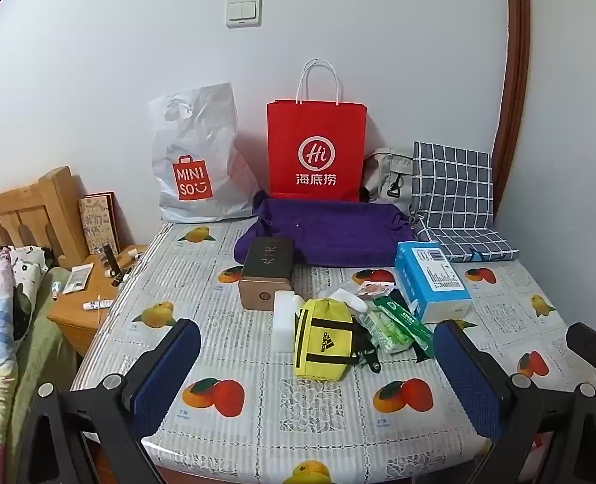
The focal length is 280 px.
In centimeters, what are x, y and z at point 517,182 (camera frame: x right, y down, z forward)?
(68.4, -18.9, 66.0)

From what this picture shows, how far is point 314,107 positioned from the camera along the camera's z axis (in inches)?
22.45

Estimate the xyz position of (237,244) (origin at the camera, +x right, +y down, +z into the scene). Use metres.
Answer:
(-0.118, 0.005, 0.532)

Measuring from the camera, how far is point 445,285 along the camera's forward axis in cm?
40.0

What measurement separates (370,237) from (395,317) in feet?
0.855

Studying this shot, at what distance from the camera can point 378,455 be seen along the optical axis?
240 mm

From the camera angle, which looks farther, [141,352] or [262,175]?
[262,175]

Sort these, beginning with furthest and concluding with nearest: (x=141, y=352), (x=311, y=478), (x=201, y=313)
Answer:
1. (x=201, y=313)
2. (x=141, y=352)
3. (x=311, y=478)

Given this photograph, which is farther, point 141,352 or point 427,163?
point 427,163

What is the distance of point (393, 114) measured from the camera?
2.230 ft

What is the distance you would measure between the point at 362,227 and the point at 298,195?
0.176 m

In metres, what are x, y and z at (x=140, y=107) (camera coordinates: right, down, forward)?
(-0.464, -0.384, 0.646)

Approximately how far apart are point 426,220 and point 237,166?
1.522 feet

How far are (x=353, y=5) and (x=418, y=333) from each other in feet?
2.489

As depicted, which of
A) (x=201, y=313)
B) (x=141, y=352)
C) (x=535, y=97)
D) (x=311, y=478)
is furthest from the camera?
(x=535, y=97)

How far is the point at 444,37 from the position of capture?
1.768ft

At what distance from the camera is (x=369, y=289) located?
45.6cm

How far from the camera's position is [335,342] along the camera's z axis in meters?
0.349

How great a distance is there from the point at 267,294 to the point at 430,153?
492 millimetres

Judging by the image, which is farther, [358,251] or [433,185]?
[433,185]

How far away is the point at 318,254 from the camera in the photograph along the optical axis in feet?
1.696

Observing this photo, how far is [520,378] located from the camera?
0.191 feet

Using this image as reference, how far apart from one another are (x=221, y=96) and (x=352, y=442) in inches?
23.96
